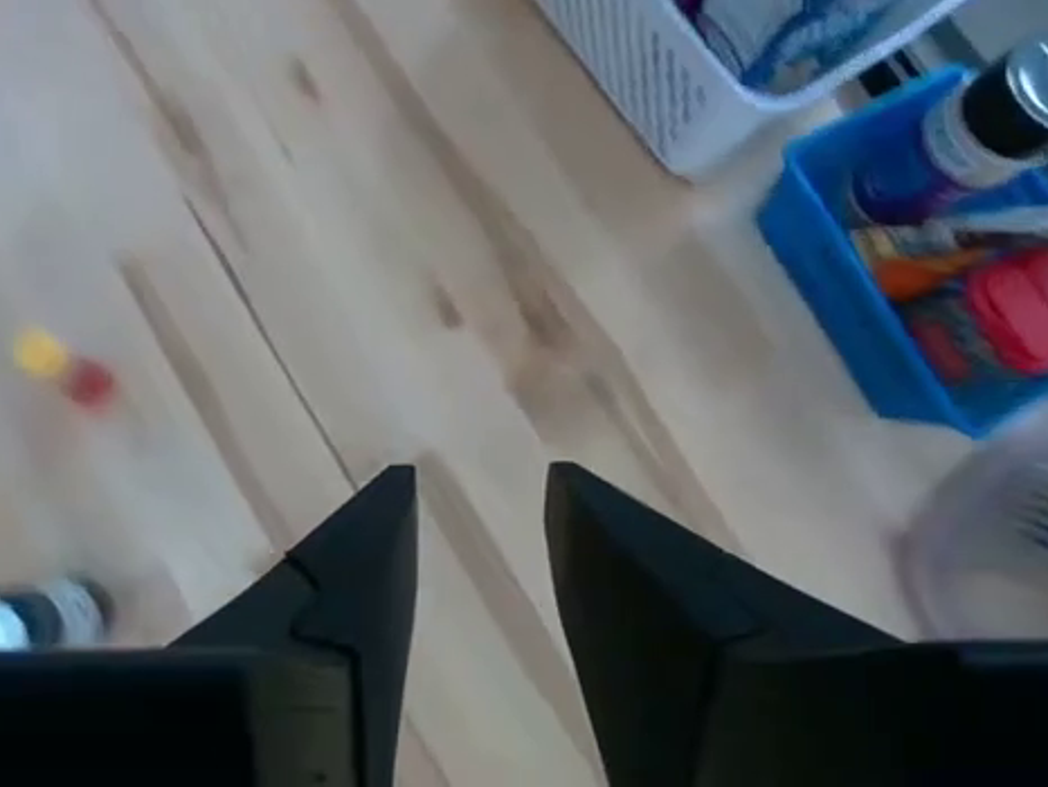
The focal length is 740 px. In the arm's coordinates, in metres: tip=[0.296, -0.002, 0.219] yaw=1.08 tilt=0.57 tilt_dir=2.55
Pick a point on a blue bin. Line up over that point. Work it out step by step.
Blue bin: pixel (941, 315)
Where the gripper would land: (419, 521)
Offset right in the picture ≈ 0.224 m
Offset up in the picture ≈ 0.088 m
Picture right, in the arm's axes = (cos(yaw), sin(yaw)) = (cos(1.08), sin(1.08)) = (0.471, 0.882)
Picture up, in the arm's axes = (-sin(yaw), cos(yaw)) = (-0.882, 0.471)
Move = offset right × picture right + offset up × picture up = 0.224 × (0.471, 0.882) + 0.088 × (-0.882, 0.471) = (0.028, 0.239) m
Goal = tip + move = (0.296, -0.002) + (0.028, 0.239) = (0.324, 0.237) m
Length of the move = √(0.028² + 0.239²) = 0.241 m
Lined up already (within 0.02 m)? 0.241 ≥ 0.02, so no
